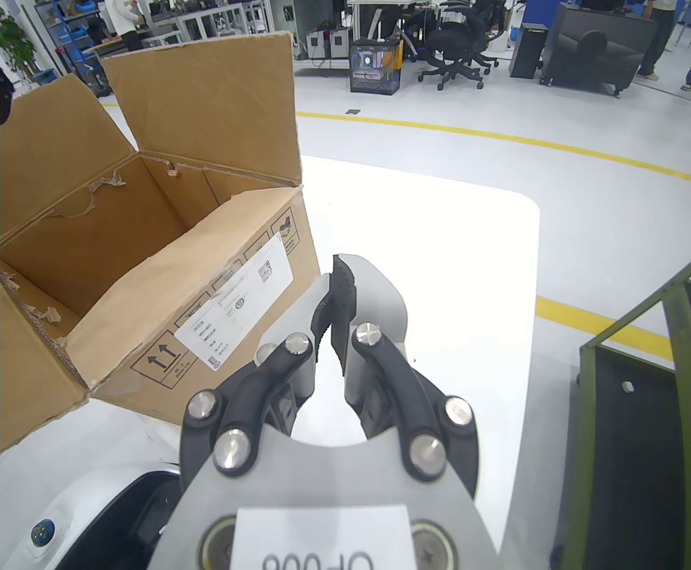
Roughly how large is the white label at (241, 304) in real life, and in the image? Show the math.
True size ≈ 12.3 cm
Opposite edges: (193, 353), (287, 259)
Size in pixels = √((287 − 193)² + (353 − 259)²) = 133 px
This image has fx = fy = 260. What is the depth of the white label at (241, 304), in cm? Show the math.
Depth = focal length × true size ÷ size in pixels = 260 × 12.3 ÷ 133 = 24.0 cm
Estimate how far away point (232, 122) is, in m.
0.256
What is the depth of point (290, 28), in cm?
296.9
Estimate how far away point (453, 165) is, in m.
1.703
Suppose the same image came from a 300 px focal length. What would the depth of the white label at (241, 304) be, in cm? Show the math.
Depth = focal length × true size ÷ size in pixels = 300 × 12.3 ÷ 133 = 27.7 cm
